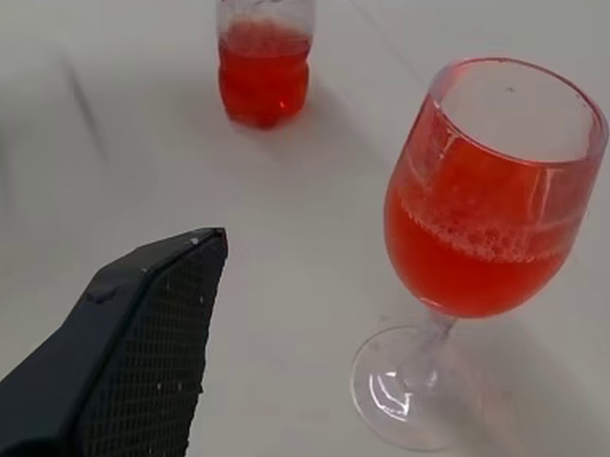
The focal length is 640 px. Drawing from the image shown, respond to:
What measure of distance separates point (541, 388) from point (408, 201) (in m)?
0.16

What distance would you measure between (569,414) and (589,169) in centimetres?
16.7

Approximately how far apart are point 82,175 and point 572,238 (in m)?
0.29

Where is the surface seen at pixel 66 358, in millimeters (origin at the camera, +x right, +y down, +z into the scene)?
(-24, 13, 68)

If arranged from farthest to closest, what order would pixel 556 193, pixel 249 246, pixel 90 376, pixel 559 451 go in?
pixel 249 246, pixel 559 451, pixel 556 193, pixel 90 376

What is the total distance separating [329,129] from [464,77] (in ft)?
0.77

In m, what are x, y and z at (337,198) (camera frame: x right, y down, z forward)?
(0.021, -0.019, 0.398)

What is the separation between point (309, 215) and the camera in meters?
0.39

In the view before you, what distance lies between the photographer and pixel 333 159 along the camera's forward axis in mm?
423

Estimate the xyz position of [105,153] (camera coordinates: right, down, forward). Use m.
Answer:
(-0.125, -0.048, 0.411)

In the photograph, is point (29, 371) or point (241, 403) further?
point (241, 403)

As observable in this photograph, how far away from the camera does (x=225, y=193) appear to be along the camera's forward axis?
1.294ft

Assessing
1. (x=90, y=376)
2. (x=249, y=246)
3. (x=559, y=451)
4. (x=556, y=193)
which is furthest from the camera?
(x=249, y=246)

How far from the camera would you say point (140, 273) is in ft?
0.26

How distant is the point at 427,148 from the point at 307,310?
0.16m

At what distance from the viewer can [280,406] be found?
30.2cm

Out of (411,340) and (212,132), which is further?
(212,132)

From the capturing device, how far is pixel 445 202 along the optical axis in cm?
19.8

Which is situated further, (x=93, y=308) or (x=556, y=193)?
(x=556, y=193)

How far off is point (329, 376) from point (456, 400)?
6.3 cm

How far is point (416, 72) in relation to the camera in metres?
0.50

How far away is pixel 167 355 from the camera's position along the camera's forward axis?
0.268 ft

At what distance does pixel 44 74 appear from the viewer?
18.10 inches
